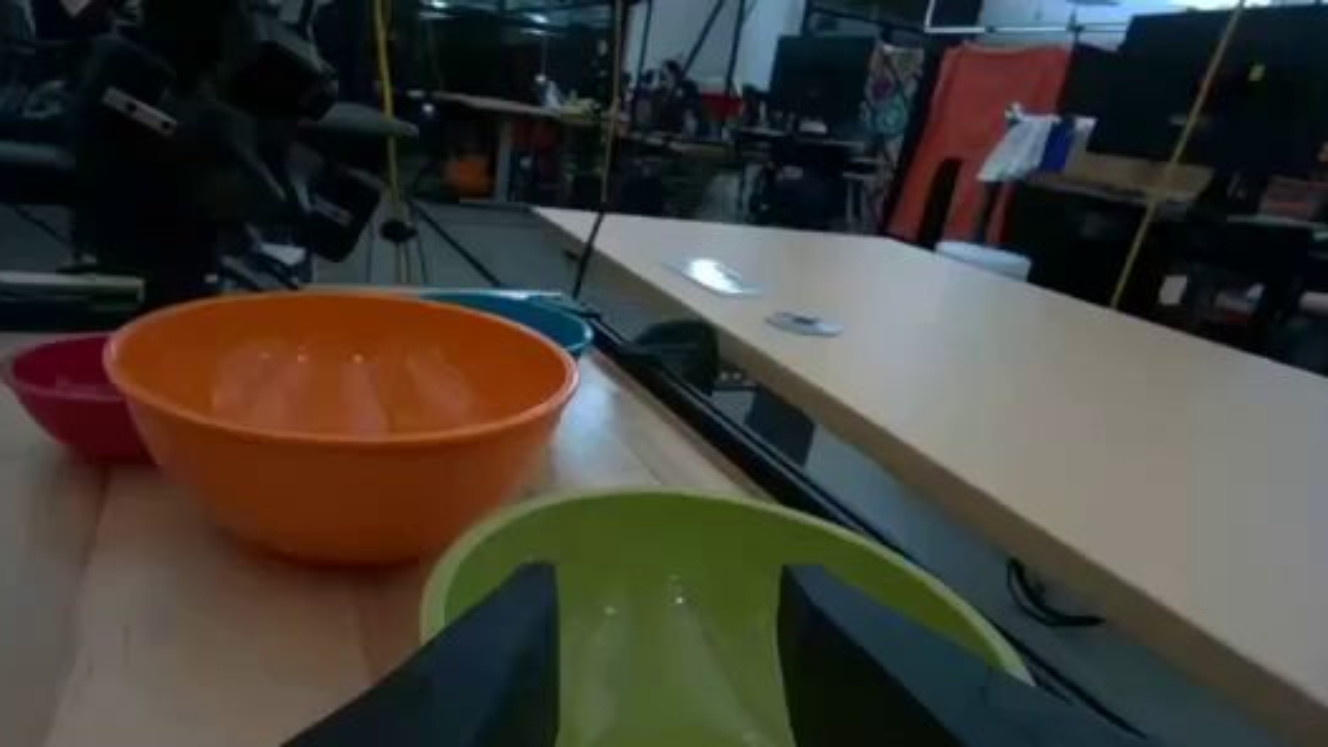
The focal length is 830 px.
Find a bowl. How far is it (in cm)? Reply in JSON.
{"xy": [347, 415], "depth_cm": 49.1}
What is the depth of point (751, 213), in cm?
452.1
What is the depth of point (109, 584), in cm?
37.0
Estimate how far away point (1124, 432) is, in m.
0.639
